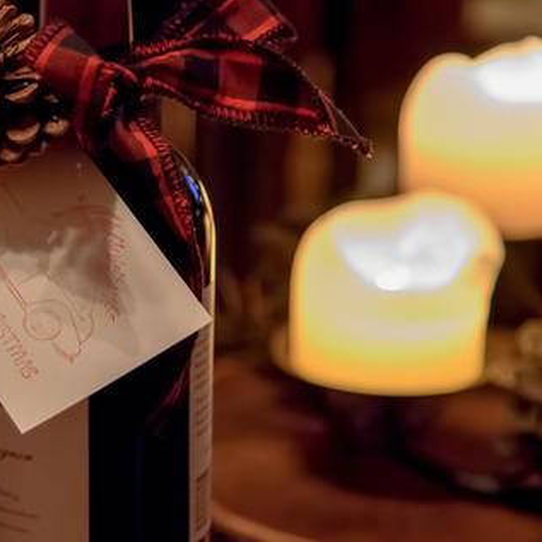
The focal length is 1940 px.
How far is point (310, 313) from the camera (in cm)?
77.3
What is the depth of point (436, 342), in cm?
76.1
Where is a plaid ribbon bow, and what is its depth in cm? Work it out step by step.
Position in the image: (192, 74)
Edge pixels: (52, 91), (305, 77)
Apparent size = √((305 - 52)² + (91 - 77)²) = 253 px
True size ≈ 8.2 cm
Distance = focal length · true size / apparent size = 1940 · 8.2 / 253 = 62.9 cm
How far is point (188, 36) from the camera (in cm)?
64.3
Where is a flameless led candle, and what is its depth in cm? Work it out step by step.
Position in the image: (394, 294)
Edge pixels: (294, 370), (491, 221)
Apparent size = √((491 - 294)² + (370 - 221)²) = 247 px
True size ≈ 9.7 cm
Distance = focal length · true size / apparent size = 1940 · 9.7 / 247 = 76.2 cm
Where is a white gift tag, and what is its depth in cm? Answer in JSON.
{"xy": [38, 276], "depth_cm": 62.5}
